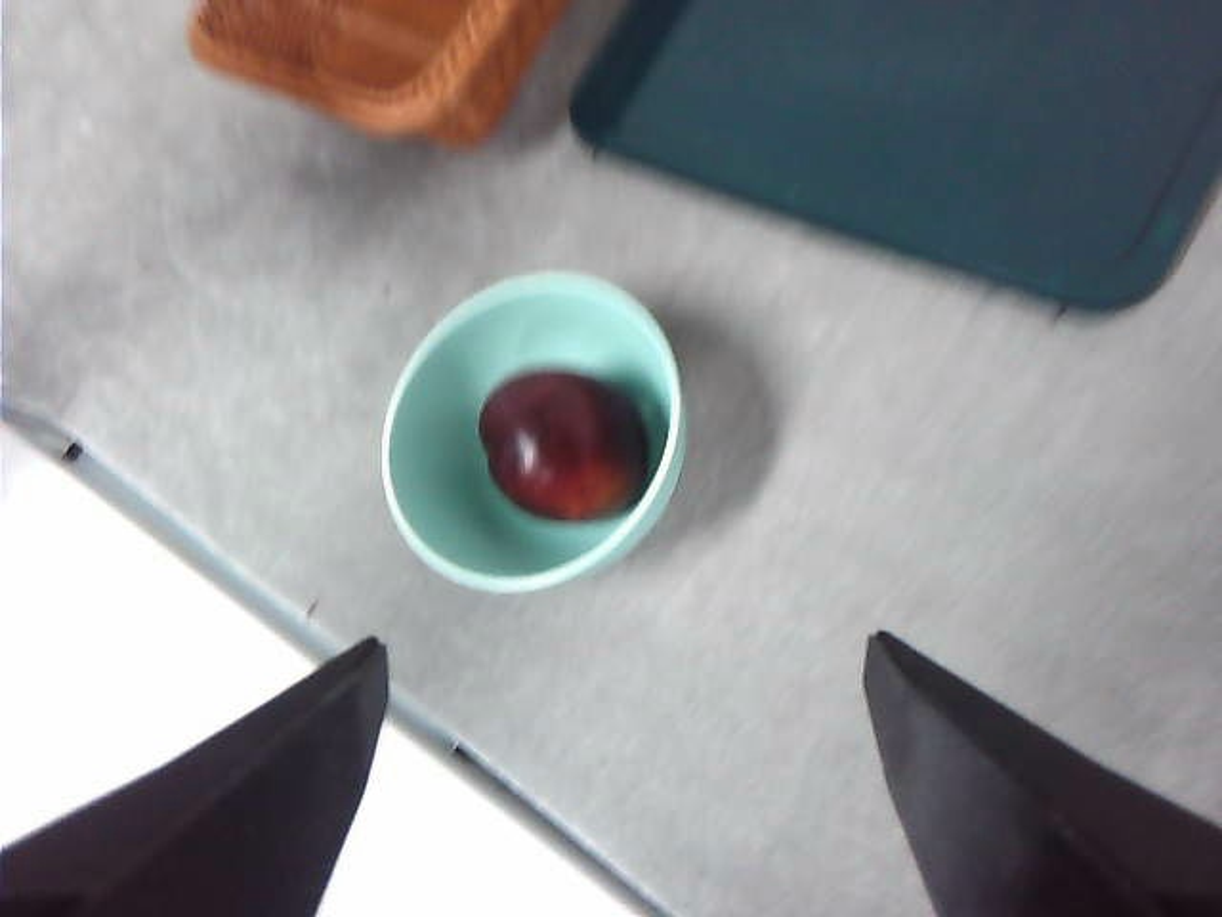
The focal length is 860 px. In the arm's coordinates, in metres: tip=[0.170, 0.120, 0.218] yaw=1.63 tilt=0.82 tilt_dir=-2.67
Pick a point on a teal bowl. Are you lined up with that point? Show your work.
Teal bowl: at (575, 323)
Spot straight below the gripper: (852, 739)
Gap right in the image ≈ -0.087 m
Gap up in the image ≈ 0.152 m
Image right, in the arm's axes = (cos(yaw), sin(yaw)) = (cos(1.63), sin(1.63)) = (-0.059, 0.998)
Image up, in the arm's axes = (-sin(yaw), cos(yaw)) = (-0.998, -0.059)
Move = gap right · image right + gap up · image up = -0.087 · (-0.059, 0.998) + 0.152 · (-0.998, -0.059) = (-0.147, -0.096) m
Goal = tip + move = (0.170, 0.120) + (-0.147, -0.096) = (0.023, 0.024) m
Distance to move = √((-0.147)² + (-0.096)²) = 0.176 m
Lined up (within 0.02 m)? 0.176 ≥ 0.02, so no
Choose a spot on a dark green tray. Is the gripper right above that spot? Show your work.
Dark green tray: at (1028, 144)
Spot straight below the gripper: (852, 739)
Gap right in the image ≈ 0.085 m
Gap up in the image ≈ 0.215 m
Image right, in the arm's axes = (cos(yaw), sin(yaw)) = (cos(1.63), sin(1.63)) = (-0.059, 0.998)
Image up, in the arm's axes = (-sin(yaw), cos(yaw)) = (-0.998, -0.059)
Move = gap right · image right + gap up · image up = 0.085 · (-0.059, 0.998) + 0.215 · (-0.998, -0.059) = (-0.220, 0.072) m
Goal = tip + move = (0.170, 0.120) + (-0.220, 0.072) = (-0.050, 0.192) m
Distance to move = √((-0.220)² + 0.072²) = 0.231 m
Lined up (within 0.02 m)? 0.231 ≥ 0.02, so no
